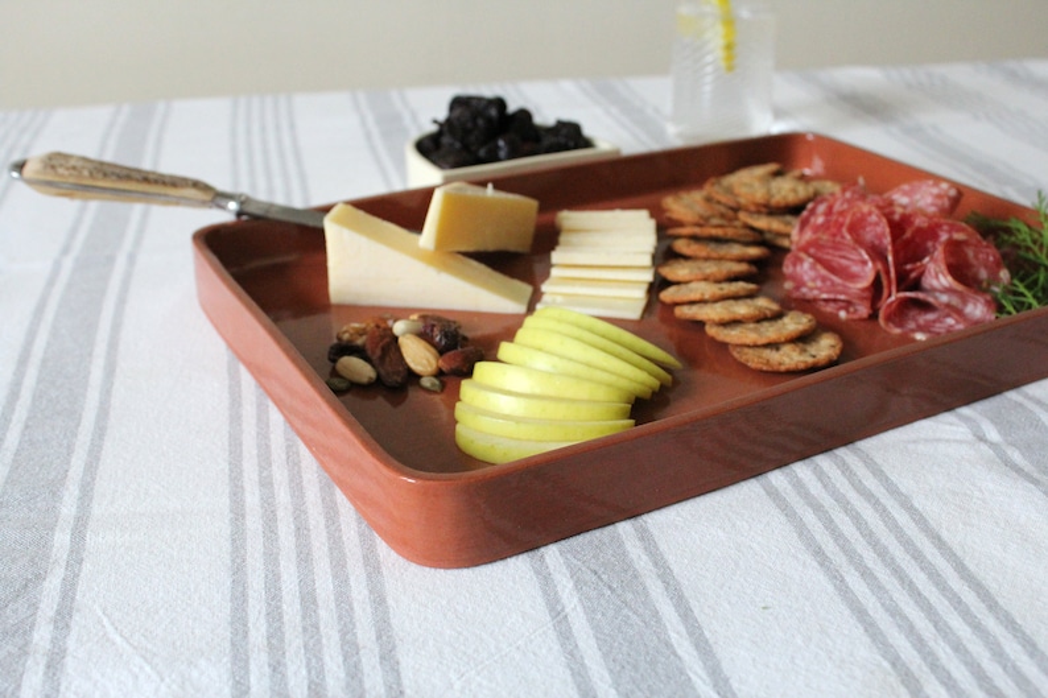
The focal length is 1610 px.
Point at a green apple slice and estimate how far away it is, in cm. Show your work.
Pixel: (536, 425)
Endpoints: (456, 418), (632, 425)
Size in pixels = √((632 - 456)² + (425 - 418)²) = 176 px
True size ≈ 6.4 cm
Depth = focal length × true size / size in pixels = 1610 × 6.4 / 176 = 58.5 cm
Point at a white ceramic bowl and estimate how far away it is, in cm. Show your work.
Pixel: (496, 168)
Endpoints: (409, 170), (618, 155)
Size in pixels = √((618 - 409)² + (170 - 155)²) = 210 px
True size ≈ 10.7 cm
Depth = focal length × true size / size in pixels = 1610 × 10.7 / 210 = 82.0 cm
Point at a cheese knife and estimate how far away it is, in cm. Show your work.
Pixel: (145, 188)
Endpoints: (11, 166), (322, 217)
Size in pixels = √((322 - 11)² + (217 - 166)²) = 315 px
True size ≈ 14.1 cm
Depth = focal length × true size / size in pixels = 1610 × 14.1 / 315 = 72.1 cm
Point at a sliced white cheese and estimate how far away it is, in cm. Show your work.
Pixel: (408, 269)
Endpoints: (326, 246), (527, 304)
Size in pixels = √((527 - 326)² + (304 - 246)²) = 209 px
True size ≈ 9.2 cm
Depth = focal length × true size / size in pixels = 1610 × 9.2 / 209 = 70.9 cm
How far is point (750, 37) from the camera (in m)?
0.898
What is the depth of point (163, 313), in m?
0.724
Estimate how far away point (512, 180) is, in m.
0.793
